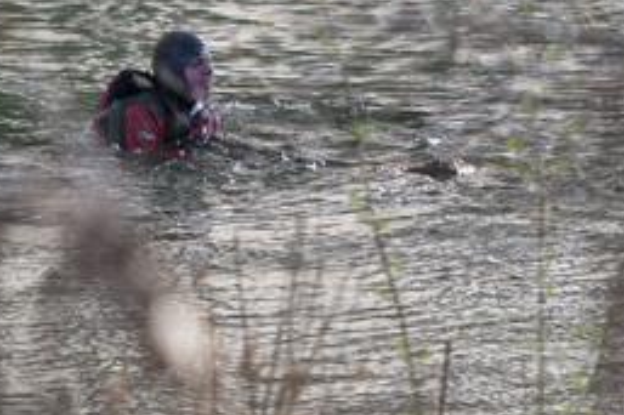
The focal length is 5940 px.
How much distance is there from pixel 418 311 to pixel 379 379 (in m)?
3.12

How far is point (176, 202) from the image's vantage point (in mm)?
28718

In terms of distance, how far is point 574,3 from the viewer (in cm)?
1260

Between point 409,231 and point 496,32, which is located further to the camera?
point 409,231

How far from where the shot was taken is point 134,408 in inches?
588

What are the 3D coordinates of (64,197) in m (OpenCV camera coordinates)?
(-0.33, -0.01, 7.93)

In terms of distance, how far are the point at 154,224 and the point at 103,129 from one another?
2048 millimetres

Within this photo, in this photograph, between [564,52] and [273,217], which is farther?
[273,217]

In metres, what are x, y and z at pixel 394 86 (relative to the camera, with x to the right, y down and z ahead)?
(0.46, -0.68, 33.22)

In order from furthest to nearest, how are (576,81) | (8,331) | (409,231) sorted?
1. (409,231)
2. (8,331)
3. (576,81)

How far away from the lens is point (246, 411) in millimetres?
13795

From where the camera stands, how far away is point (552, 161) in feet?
51.3

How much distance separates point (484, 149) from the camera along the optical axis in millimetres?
30534

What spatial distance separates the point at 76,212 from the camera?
7.60m

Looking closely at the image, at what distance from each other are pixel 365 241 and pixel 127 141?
328cm

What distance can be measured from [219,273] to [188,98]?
4.12 meters

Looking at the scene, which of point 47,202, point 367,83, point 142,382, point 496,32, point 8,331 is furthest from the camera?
point 367,83

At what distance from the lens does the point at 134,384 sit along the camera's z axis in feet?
57.1

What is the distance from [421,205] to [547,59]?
14.8 meters

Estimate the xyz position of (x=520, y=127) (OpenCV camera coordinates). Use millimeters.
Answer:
(803, -308, 22877)

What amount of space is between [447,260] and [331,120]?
551 cm

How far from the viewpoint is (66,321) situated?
72.6 ft

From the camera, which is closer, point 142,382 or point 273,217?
point 142,382
